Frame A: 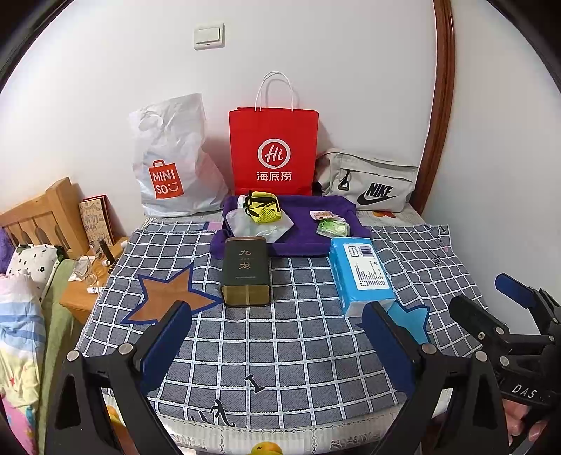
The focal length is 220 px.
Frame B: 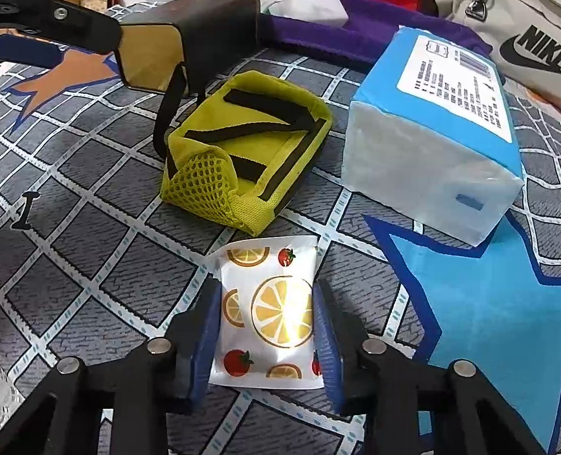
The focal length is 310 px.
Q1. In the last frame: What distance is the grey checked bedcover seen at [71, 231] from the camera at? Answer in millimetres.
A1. about 137 millimeters

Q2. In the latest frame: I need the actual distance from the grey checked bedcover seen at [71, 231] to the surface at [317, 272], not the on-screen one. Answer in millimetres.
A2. about 128 millimeters

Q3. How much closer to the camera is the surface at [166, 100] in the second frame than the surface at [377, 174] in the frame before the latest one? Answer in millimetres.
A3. 418 millimeters

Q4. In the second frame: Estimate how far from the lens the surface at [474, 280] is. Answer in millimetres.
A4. about 129 millimeters

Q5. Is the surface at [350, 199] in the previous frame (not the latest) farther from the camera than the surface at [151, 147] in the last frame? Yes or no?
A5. yes

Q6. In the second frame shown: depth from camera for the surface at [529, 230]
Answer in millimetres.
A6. about 150 millimeters

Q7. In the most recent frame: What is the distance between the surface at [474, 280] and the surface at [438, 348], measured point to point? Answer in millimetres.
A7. about 42 millimeters

